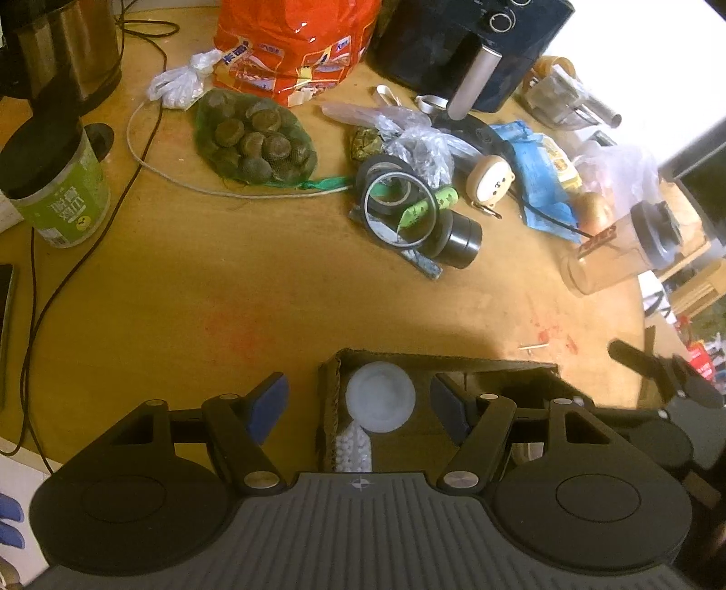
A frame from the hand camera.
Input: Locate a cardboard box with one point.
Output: (331, 404)
